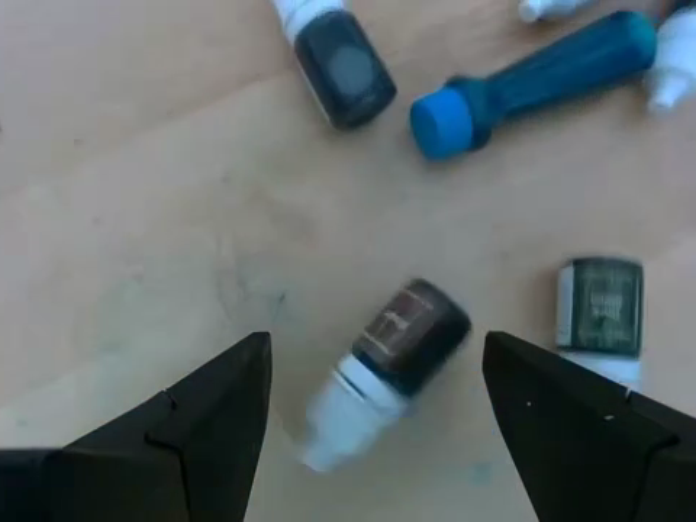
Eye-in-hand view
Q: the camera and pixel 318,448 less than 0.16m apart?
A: Yes
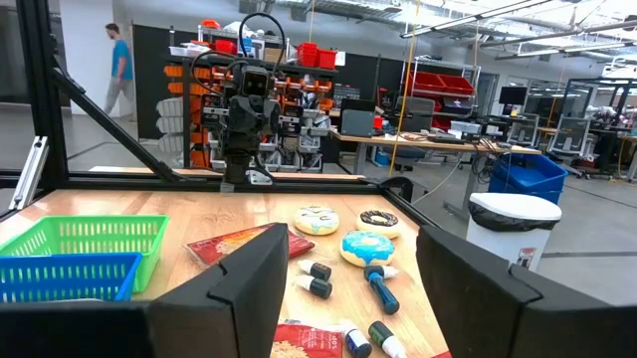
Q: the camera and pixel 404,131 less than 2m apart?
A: No
